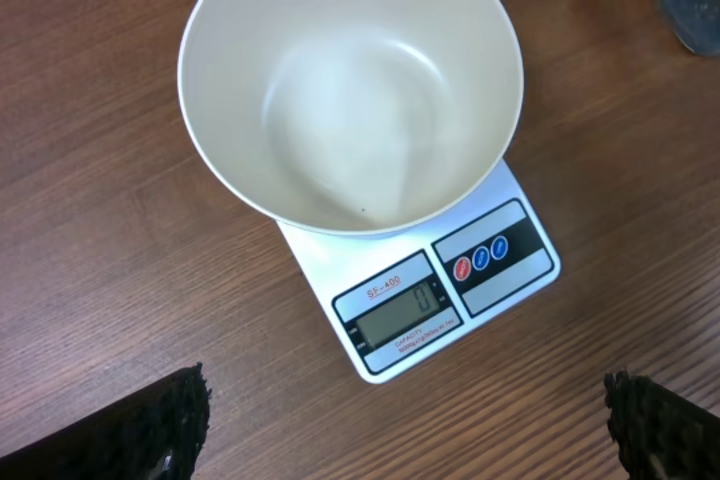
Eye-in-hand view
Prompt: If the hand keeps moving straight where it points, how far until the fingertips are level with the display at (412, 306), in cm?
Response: Looks like 16 centimetres.

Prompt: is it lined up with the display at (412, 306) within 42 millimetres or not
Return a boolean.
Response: false

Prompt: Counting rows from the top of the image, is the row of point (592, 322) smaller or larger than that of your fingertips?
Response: The row number is smaller for point (592, 322).

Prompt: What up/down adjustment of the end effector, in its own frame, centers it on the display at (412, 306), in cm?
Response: Go 9 centimetres down.

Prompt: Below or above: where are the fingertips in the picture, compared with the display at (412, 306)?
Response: In the picture, the fingertips are below the display at (412, 306).

